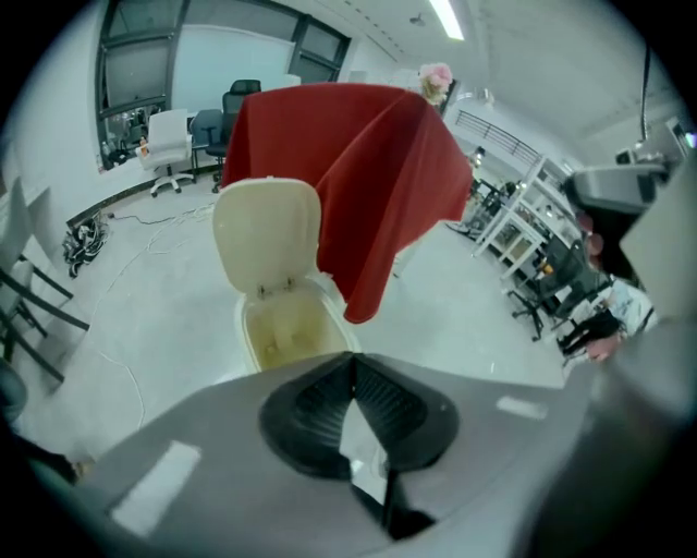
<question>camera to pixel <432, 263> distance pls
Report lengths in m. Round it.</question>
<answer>1.45 meters</answer>
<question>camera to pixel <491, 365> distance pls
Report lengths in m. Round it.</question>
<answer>0.82 meters</answer>
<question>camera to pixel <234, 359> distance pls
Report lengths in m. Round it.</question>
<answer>0.53 meters</answer>
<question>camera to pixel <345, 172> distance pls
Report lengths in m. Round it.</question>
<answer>0.21 meters</answer>
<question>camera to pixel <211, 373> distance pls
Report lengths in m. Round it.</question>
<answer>0.46 meters</answer>
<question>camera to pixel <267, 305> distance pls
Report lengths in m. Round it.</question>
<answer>0.35 meters</answer>
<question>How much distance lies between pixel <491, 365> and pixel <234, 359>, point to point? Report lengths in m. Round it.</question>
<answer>1.49 meters</answer>
